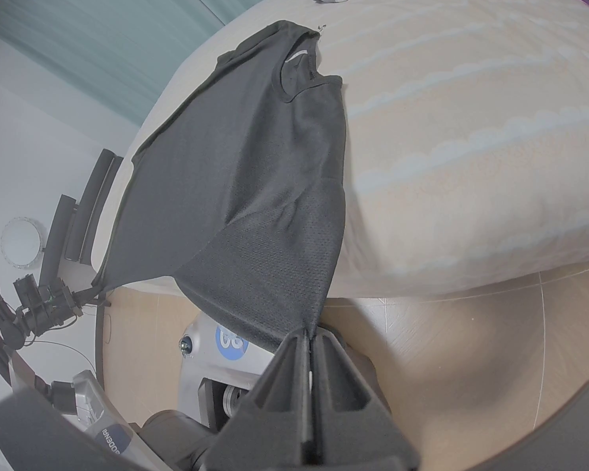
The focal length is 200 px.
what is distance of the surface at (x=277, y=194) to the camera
About 15.8 centimetres.
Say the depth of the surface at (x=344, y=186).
Roughly 14.3 centimetres.
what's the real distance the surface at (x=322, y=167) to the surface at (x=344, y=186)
Around 2.1 centimetres, point to point.
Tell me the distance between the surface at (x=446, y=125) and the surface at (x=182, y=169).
It's about 33.7 centimetres.
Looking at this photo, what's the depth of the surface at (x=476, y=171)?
That's 9.5 centimetres.
